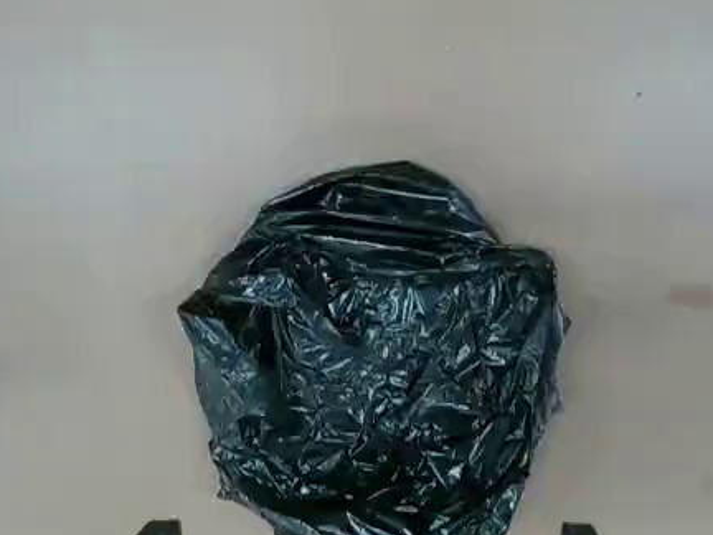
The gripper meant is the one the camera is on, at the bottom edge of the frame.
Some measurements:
Question for the scene: gripper goes 190 millimetres ahead in its facing direction — is the black bag seen at (375, 340) still beyond it?
A: No
B: Yes
-> B
